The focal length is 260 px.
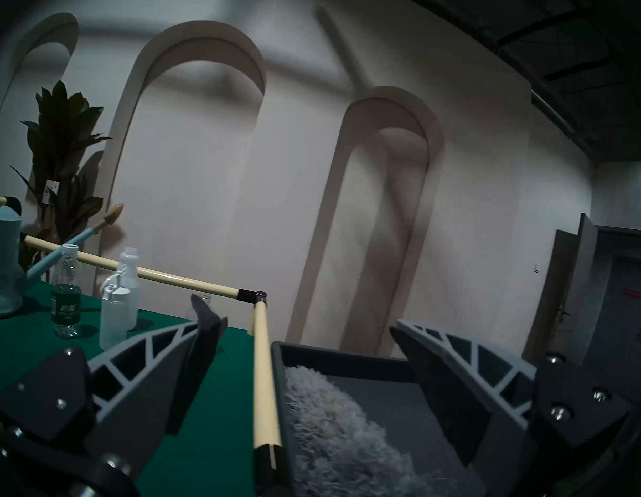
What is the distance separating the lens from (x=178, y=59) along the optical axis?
1439 mm

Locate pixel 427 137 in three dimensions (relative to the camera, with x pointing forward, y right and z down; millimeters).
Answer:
(1960, 854, -878)

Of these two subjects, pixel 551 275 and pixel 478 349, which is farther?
pixel 551 275

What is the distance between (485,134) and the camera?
1902 mm

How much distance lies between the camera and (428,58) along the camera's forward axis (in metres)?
1.698

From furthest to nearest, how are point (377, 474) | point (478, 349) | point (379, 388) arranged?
point (379, 388) > point (377, 474) > point (478, 349)

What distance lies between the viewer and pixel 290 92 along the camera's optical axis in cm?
147.5

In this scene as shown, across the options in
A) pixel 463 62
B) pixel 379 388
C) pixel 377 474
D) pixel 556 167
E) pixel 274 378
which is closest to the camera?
pixel 377 474

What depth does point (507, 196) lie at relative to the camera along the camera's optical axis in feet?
6.628

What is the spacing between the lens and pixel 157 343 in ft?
0.247

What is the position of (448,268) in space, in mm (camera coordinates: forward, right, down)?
(1904, 972, 153)

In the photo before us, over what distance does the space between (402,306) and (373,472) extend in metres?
1.813

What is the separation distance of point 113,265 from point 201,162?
45.36 inches

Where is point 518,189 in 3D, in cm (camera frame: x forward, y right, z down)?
(205.6, 173.1, -51.7)

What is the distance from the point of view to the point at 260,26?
4.511 ft

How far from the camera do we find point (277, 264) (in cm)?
156.8

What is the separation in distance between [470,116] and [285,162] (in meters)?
1.504

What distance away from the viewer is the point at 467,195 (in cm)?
189.5

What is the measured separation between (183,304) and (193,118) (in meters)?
1.193

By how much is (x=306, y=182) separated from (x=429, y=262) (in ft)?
3.480

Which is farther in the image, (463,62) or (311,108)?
(463,62)

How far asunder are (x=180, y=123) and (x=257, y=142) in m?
0.545

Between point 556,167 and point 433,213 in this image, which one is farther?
point 556,167
